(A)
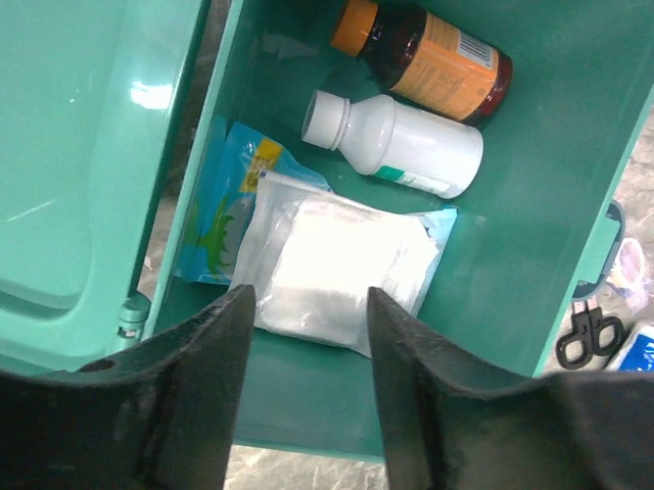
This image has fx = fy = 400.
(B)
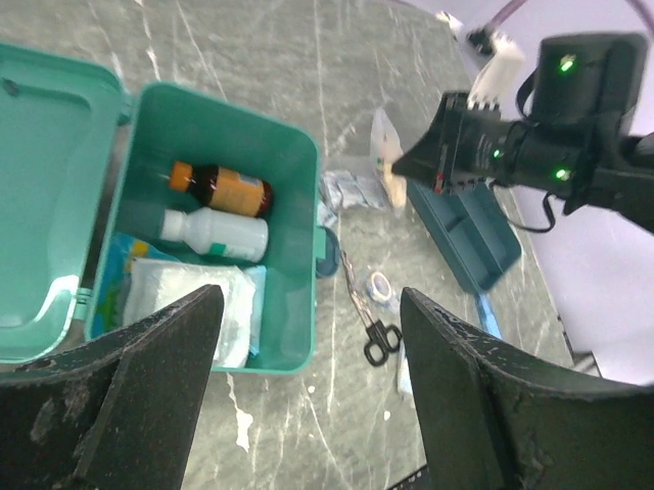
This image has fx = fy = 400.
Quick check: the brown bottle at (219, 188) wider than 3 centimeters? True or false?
true

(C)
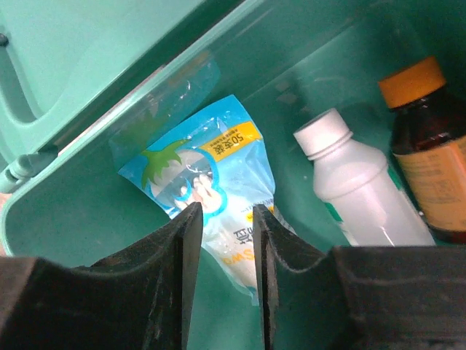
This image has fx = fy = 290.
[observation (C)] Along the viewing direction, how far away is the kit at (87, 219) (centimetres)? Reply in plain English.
The kit at (87, 219) appears at a camera distance of 15.7 centimeters.

